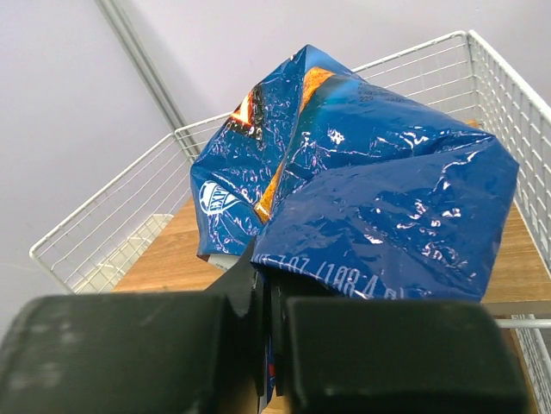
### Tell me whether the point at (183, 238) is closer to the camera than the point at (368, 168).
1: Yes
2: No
2

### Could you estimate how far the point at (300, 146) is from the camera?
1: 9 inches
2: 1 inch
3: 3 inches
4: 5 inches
4

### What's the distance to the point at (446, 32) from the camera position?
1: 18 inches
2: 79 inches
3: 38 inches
1

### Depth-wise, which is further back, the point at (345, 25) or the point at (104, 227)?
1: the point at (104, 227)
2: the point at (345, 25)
1

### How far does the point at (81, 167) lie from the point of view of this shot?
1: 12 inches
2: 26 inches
2

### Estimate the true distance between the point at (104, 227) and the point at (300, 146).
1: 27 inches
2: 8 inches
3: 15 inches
1

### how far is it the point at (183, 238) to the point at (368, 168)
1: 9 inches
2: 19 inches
1

